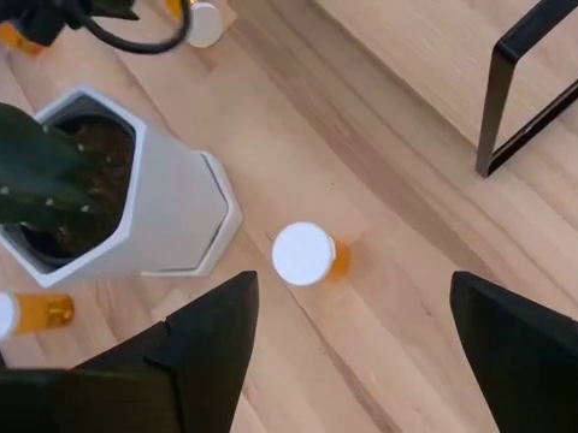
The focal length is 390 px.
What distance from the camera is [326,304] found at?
335mm

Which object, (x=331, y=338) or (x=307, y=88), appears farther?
(x=307, y=88)

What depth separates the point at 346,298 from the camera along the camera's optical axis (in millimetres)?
329

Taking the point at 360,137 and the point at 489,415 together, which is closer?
the point at 489,415

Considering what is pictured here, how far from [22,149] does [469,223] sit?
300mm

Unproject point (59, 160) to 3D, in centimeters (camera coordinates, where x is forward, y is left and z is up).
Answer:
(25.1, 14.0, 3.4)

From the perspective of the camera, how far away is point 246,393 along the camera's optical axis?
0.351 m

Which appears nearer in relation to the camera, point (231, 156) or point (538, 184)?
point (538, 184)

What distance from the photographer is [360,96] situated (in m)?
0.352

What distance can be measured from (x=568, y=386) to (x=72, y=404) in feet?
0.230

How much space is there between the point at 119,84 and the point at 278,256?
330mm

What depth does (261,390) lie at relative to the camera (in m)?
0.346

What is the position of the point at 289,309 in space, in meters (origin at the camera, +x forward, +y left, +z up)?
(0.347, -0.001, -0.083)

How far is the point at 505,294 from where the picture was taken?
3.33 inches

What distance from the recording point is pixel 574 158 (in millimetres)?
274

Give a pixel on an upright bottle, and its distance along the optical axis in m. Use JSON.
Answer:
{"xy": [305, 255], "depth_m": 0.277}

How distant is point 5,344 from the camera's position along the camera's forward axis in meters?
0.486

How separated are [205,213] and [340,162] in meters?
0.126
